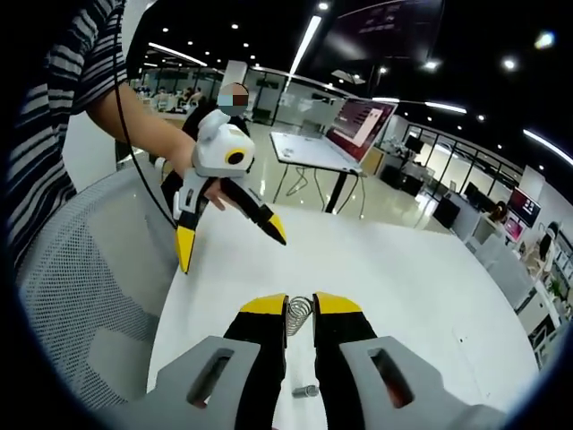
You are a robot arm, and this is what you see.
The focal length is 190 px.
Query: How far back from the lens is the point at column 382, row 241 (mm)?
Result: 535 mm
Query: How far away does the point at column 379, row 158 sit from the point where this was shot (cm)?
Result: 449.7 cm
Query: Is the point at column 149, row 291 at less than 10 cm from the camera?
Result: No
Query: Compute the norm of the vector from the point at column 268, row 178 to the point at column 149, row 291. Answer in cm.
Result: 259.2 cm
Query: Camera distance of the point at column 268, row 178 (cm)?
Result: 271.9 cm
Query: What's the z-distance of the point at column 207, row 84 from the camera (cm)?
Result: 447.6 cm
